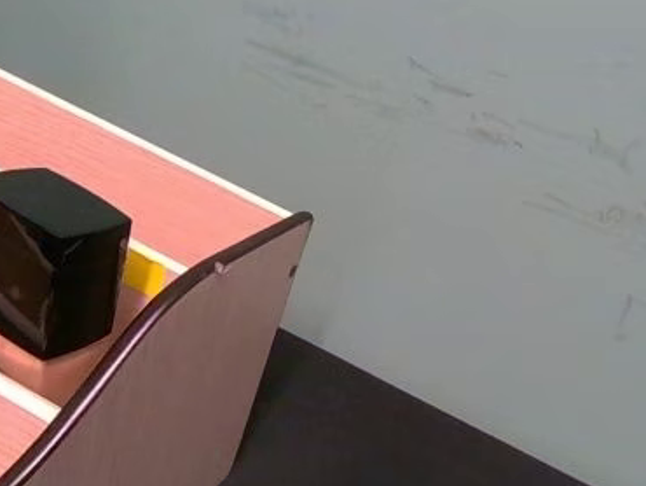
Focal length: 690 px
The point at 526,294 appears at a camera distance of 385 mm.
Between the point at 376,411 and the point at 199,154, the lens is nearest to the point at 376,411.
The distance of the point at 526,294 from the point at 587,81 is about 121 mm.
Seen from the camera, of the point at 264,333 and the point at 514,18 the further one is the point at 514,18.
